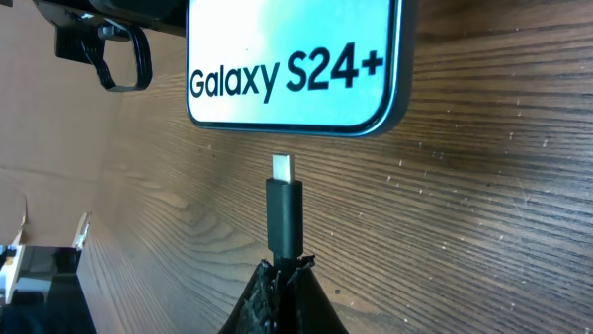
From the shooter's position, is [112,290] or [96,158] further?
[96,158]

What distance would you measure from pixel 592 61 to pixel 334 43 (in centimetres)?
12.6

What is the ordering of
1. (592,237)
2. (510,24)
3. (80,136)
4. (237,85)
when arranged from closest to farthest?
(237,85)
(592,237)
(510,24)
(80,136)

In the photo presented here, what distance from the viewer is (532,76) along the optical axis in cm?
14.1

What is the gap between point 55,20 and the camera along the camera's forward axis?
189mm

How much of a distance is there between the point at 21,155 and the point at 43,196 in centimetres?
8.9

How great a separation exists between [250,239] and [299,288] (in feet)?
0.638

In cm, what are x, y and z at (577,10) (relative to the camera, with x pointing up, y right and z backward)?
(6.6, 11.8, -13.4)

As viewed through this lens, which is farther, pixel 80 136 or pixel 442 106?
pixel 80 136

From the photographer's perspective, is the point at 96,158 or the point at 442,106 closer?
the point at 442,106

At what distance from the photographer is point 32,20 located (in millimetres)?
561

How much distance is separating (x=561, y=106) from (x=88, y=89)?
745 mm

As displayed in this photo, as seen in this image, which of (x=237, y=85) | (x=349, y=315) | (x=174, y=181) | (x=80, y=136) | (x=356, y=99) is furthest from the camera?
(x=80, y=136)

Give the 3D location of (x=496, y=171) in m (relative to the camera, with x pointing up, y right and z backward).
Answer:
(-0.002, 0.090, -0.144)

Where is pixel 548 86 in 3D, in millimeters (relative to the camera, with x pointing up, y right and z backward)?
(34, 107, -136)

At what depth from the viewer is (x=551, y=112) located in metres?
0.134

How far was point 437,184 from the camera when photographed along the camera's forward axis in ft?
0.532

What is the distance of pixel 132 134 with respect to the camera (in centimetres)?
57.4

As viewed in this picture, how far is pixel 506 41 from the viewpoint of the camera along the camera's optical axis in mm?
151

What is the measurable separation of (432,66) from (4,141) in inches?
28.78

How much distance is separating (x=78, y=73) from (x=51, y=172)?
0.673 ft

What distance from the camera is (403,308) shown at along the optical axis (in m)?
0.162

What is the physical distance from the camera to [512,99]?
14.5 centimetres
